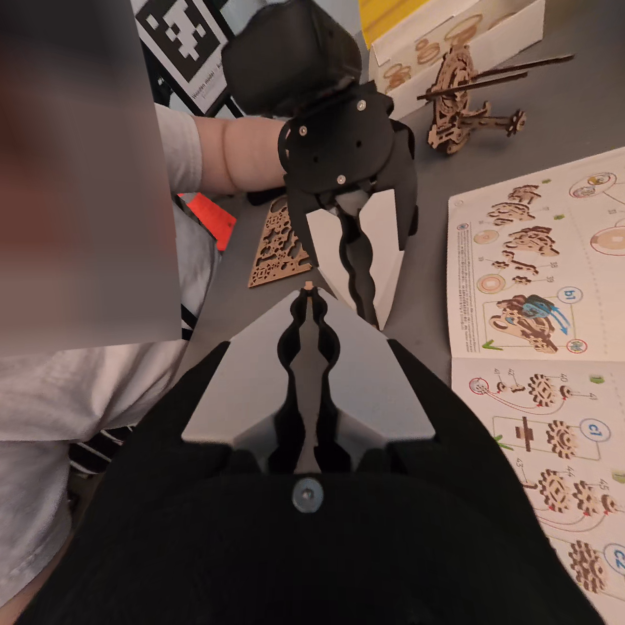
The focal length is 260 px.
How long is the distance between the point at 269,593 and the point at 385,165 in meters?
0.198

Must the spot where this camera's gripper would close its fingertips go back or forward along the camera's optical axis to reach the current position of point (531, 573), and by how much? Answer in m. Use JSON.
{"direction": "back", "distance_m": 0.112}

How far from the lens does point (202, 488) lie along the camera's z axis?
0.051 metres

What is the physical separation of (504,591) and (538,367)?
5.79 inches

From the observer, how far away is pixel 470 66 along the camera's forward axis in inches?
8.86

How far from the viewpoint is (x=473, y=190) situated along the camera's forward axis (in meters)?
0.227

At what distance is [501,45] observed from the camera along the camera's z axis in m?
0.266

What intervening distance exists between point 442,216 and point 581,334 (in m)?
0.137

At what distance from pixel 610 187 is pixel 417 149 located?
0.176 m

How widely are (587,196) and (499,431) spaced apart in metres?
0.160

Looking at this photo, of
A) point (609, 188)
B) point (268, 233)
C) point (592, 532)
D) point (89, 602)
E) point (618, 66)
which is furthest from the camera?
point (268, 233)

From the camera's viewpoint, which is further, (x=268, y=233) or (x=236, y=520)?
(x=268, y=233)

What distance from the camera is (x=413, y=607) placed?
0.038 meters

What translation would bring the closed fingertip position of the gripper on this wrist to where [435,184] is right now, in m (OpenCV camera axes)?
(0.120, -0.110, 0.100)

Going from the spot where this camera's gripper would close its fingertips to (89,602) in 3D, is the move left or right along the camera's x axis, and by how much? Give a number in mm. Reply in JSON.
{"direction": "left", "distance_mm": 31}

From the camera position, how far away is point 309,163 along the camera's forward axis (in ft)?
0.604

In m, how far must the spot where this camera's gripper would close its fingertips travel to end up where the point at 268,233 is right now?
0.253

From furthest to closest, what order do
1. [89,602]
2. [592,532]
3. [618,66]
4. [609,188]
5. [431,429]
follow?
[618,66] > [609,188] > [592,532] > [431,429] > [89,602]

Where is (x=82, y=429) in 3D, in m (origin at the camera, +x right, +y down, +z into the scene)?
(-0.240, 0.122, 0.273)

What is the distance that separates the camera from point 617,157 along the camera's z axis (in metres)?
0.174

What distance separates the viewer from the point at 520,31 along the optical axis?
256mm

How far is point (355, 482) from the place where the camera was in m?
0.052

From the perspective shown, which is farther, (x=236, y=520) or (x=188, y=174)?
(x=188, y=174)

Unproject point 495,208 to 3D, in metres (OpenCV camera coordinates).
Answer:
(0.142, -0.081, 0.204)

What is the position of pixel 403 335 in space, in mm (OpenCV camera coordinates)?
(70, 18, 202)
